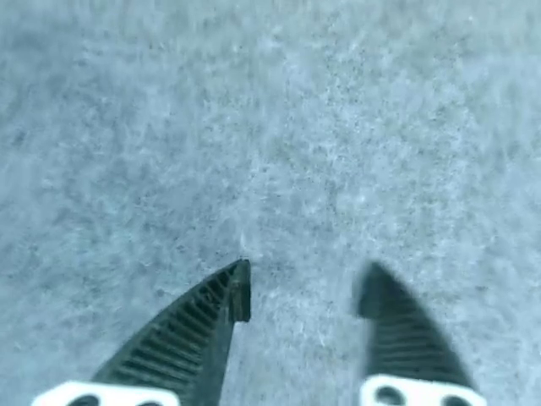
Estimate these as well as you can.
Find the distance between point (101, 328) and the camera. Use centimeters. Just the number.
14.9
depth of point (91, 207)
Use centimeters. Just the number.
15.1
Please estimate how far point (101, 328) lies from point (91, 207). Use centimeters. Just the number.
4.7
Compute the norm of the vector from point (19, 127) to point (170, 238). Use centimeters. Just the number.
7.6
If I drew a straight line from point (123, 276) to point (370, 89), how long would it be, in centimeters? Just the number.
12.1
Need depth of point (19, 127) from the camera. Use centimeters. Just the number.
15.4
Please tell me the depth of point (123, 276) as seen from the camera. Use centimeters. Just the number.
14.9
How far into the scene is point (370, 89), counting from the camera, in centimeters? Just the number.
15.1
